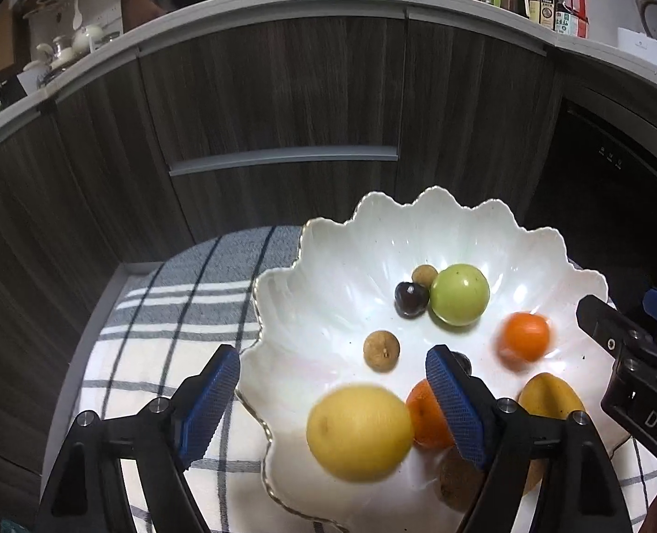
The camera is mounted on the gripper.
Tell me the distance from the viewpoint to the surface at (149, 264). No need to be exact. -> roughly 89 centimetres
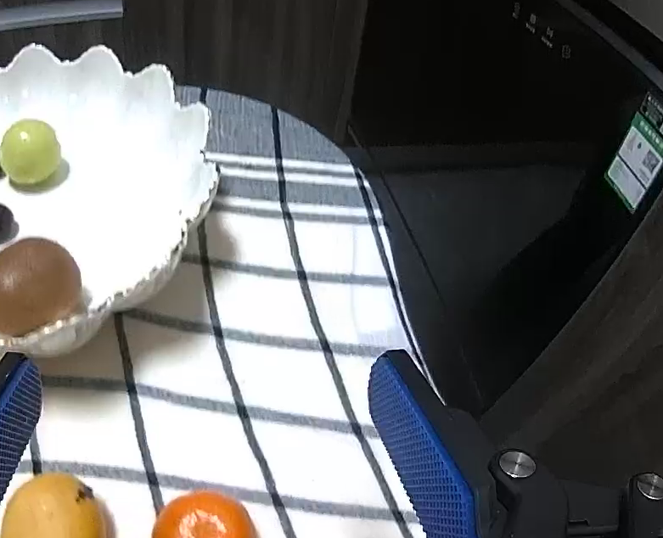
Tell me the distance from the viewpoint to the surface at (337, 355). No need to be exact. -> roughly 31 centimetres
